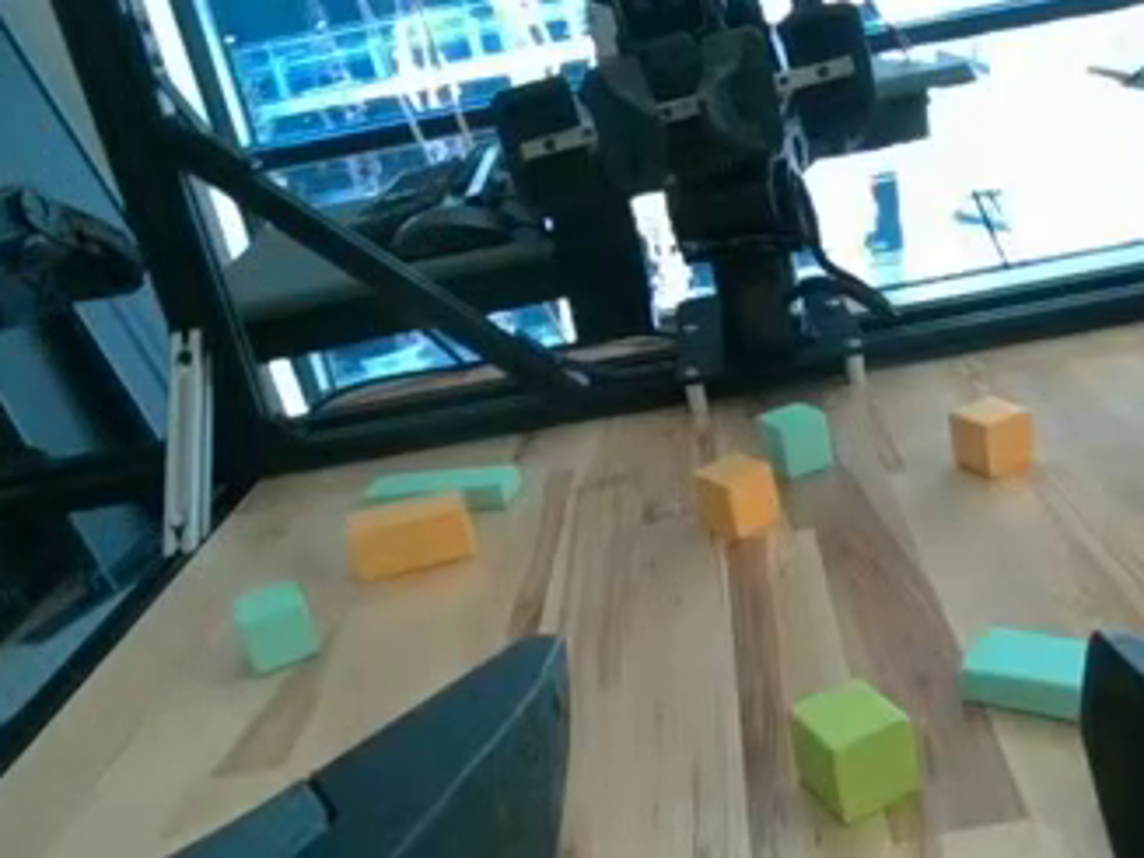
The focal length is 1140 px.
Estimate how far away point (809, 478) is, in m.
0.624
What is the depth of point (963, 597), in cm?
48.1
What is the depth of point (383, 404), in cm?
83.3
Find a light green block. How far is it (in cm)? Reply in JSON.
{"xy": [505, 481], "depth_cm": 66.7}
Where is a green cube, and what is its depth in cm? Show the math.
Pixel: (844, 723)
Edges: (833, 687), (877, 809)
Size in the image = sqrt((877 - 833)^2 + (809 - 687)^2) = 130 px
Actual size: about 4.1 cm
Distance = focal length * actual size / size in the image = 1140 * 4.1 / 130 = 36.0 cm
